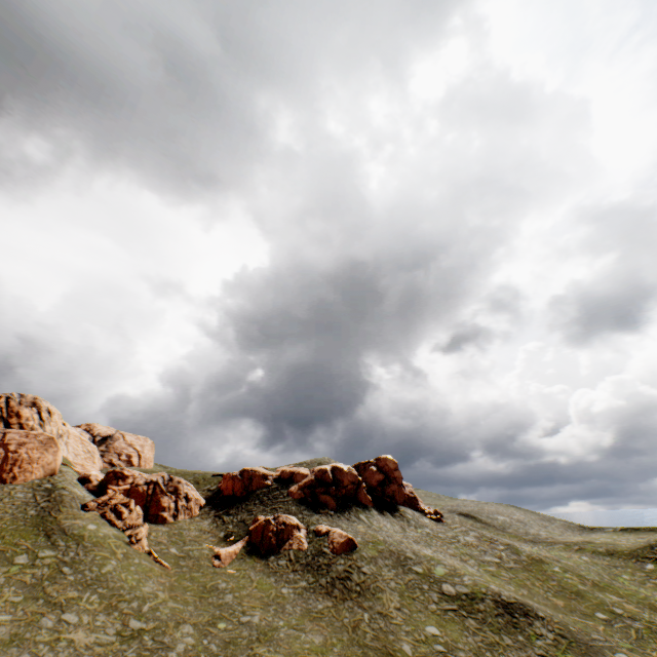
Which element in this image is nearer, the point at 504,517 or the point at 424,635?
the point at 424,635

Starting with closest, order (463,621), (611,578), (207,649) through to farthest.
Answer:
(207,649) < (463,621) < (611,578)

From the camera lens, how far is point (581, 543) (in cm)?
5309

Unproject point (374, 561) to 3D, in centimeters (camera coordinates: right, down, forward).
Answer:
(459, 2336, 3300)

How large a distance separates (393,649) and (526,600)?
15.8 metres

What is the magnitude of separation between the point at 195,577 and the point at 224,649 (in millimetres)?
9261

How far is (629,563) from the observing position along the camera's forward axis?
44375 mm

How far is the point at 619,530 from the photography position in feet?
222

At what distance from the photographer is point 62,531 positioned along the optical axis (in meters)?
28.0

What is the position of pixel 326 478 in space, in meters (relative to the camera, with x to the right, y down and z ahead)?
(-0.22, 21.13, 46.16)

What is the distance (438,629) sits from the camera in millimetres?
26172

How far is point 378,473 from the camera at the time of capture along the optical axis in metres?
53.4

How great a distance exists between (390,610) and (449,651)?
4922 mm

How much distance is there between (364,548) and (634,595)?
1168 inches

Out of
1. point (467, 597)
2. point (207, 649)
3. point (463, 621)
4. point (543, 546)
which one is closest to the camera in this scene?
point (207, 649)

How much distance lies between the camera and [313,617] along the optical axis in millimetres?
26047

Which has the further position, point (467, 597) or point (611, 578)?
point (611, 578)

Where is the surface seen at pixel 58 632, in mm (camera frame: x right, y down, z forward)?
(-16250, 18285, 19734)

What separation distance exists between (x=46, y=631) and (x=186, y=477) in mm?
40044

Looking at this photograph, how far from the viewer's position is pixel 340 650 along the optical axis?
22906mm

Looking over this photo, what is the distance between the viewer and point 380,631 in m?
25.2

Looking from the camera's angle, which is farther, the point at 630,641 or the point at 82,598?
the point at 630,641

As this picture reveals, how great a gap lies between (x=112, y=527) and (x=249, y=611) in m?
16.1
